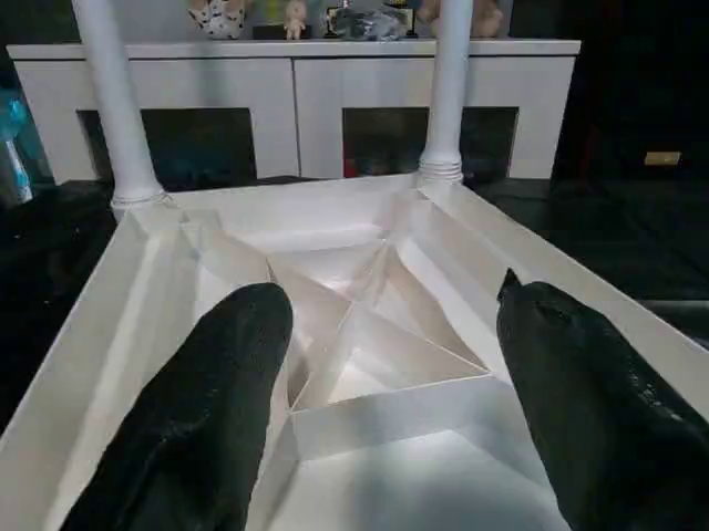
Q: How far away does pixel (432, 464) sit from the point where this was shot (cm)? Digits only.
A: 26.1
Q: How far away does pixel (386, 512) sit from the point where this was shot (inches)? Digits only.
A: 9.3
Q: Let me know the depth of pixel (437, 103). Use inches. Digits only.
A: 23.0
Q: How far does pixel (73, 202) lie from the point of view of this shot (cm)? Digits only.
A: 65.8
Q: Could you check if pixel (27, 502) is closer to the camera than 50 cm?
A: Yep
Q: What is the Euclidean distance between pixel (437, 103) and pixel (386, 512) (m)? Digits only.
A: 0.470
